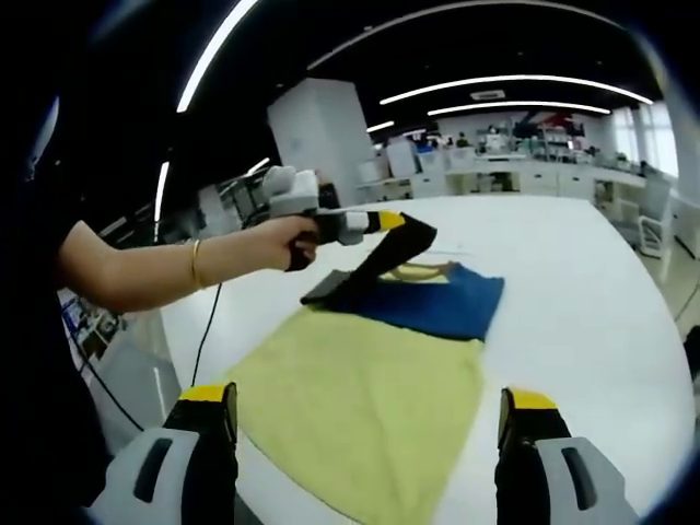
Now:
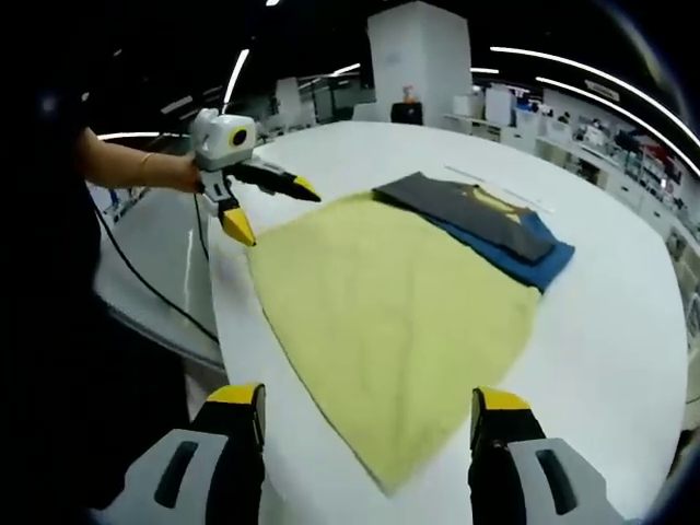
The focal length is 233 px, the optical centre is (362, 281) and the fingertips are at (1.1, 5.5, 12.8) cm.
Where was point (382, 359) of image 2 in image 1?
[363, 453]
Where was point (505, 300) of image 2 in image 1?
[451, 363]
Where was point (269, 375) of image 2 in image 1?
[276, 490]
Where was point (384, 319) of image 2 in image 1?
[353, 421]
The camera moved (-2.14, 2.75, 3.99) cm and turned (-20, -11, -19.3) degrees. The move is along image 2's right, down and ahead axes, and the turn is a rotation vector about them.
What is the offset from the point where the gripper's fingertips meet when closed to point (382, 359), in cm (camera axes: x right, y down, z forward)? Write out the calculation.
Same point in image 1: (363, 453)
Lens distortion: too large to triangulate
Depth ~ 18.1 cm
Right of the camera ~ 1.6 cm
Down from the camera ~ 6.3 cm
From the fingertips = (right, down, depth) - fingertips = (1.6, 6.3, 18.1) - (1.1, 5.5, 12.8) = (0.5, 0.8, 5.3) cm
Between the fingers? no
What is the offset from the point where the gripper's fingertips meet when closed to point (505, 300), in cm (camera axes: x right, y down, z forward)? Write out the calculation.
Same point in image 1: (451, 363)
Lens distortion: too large to triangulate
Depth ~ 20.6 cm
Right of the camera ~ 14.7 cm
Down from the camera ~ 2.0 cm
From the fingertips = (right, down, depth) - fingertips = (14.7, 2.0, 20.6) - (1.1, 5.5, 12.8) = (13.6, -3.5, 7.8) cm
Between the fingers? no
